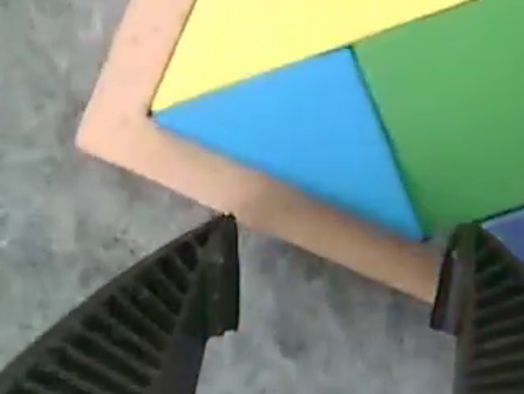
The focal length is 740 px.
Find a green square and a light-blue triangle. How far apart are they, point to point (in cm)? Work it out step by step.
Green square: at (484, 87), depth: about 12.2 cm
Light-blue triangle: at (300, 122), depth: about 12.4 cm
Offset across the image: about 3.1 cm
Depth offset = 12.4 - 12.2 = 0.2 cm
Distance = sqrt(offset across the image^2 + depth offset^2) = sqrt(3.1^2 + 0.2^2) = 3.1 cm
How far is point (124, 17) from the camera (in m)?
0.12
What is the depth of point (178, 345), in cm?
9.9
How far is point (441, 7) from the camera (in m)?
0.12
